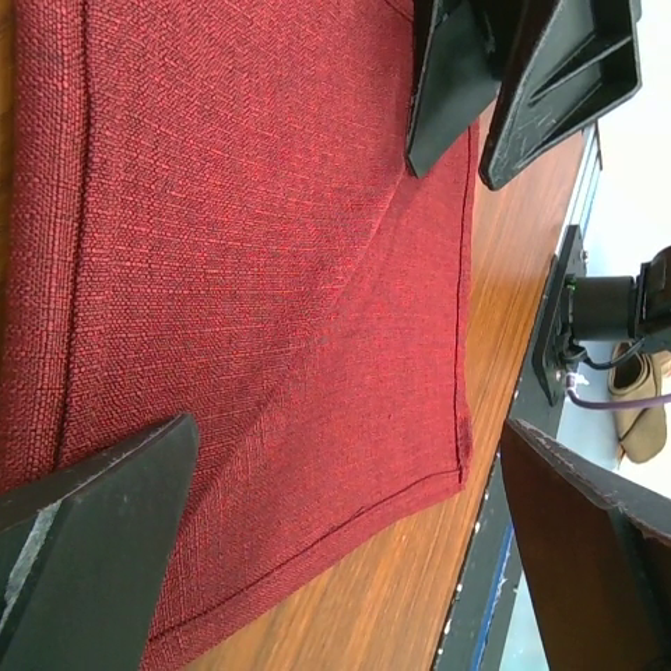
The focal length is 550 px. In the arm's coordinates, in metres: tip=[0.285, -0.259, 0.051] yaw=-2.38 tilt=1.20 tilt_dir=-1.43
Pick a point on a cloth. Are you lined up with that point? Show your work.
Cloth: pixel (234, 259)
Spot straight below the gripper: (240, 418)
Offset right in the image ~ -0.004 m
Offset up in the image ~ 0.049 m
Image right, in the arm's axes = (cos(yaw), sin(yaw)) = (cos(-2.38), sin(-2.38)) = (-0.724, -0.690)
Image up, in the arm's axes = (-sin(yaw), cos(yaw)) = (0.690, -0.724)
Move = offset right * image right + offset up * image up = -0.004 * (-0.724, -0.690) + 0.049 * (0.690, -0.724) = (0.037, -0.033) m
Target = tip + move = (0.285, -0.259) + (0.037, -0.033) = (0.322, -0.292) m
Length of the move = sqrt(0.037**2 + (-0.033)**2) = 0.050 m
Lined up (within 0.02 m)? 0.050 >= 0.02, so no
